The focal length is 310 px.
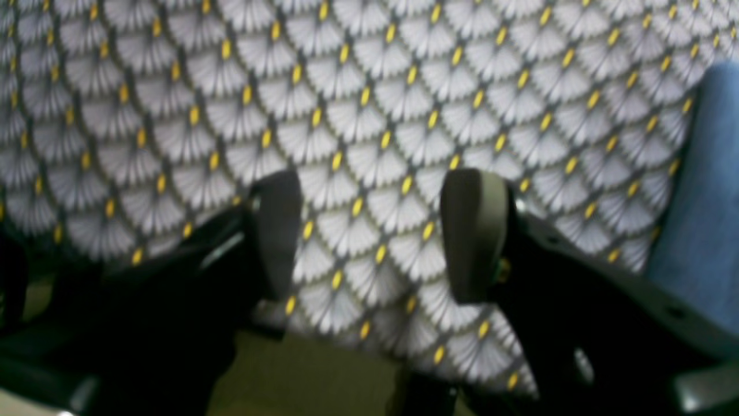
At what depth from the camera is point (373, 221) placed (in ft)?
0.531

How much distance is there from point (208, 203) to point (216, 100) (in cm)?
5.4

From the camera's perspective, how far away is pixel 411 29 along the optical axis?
0.171 meters

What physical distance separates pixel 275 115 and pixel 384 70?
0.207 ft

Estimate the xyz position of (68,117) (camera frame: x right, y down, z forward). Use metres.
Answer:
(-0.158, -0.048, 0.158)

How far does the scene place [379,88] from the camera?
0.168 meters

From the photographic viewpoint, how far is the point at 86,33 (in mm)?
163

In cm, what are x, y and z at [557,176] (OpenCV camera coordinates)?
(9.6, -1.8, 16.6)

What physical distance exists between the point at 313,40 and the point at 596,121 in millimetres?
159

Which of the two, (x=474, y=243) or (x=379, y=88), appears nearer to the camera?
(x=474, y=243)

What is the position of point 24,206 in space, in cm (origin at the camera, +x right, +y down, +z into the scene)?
(-17.6, -0.2, 15.3)

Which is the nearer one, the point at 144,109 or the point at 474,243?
the point at 474,243

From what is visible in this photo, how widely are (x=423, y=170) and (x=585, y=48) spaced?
114 mm

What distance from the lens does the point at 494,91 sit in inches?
6.67

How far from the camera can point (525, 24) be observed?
0.173m

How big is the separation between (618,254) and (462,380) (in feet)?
0.340

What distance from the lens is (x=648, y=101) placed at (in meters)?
0.170

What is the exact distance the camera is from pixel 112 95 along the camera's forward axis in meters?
0.160

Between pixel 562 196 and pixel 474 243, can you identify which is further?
pixel 562 196

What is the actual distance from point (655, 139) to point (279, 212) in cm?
19.9

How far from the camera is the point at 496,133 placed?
0.549ft
